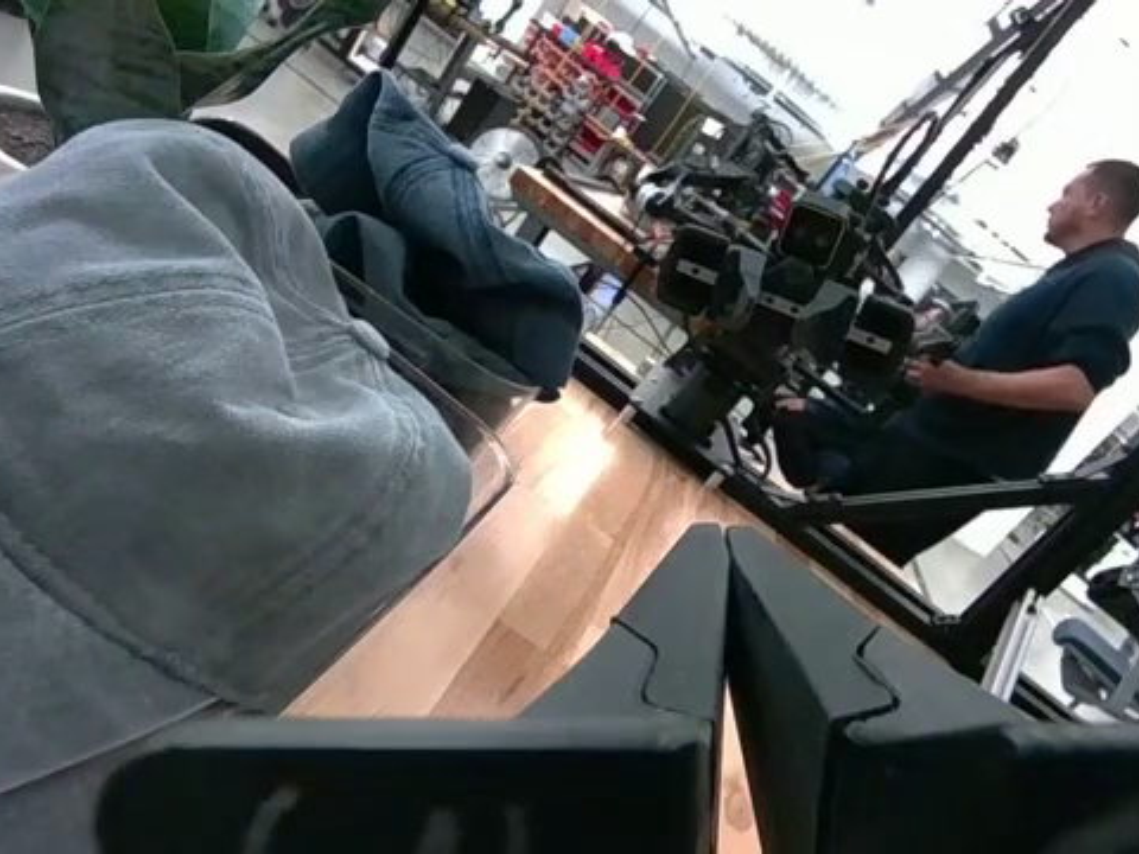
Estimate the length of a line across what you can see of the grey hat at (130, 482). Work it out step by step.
True size ≈ 14.7 cm
Opposite edges: (29, 171), (203, 708)
Size in pixels = √((203 - 29)² + (708 - 171)²) = 564 px
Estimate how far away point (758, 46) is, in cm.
393.2
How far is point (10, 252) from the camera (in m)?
0.18
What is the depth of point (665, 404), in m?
0.80
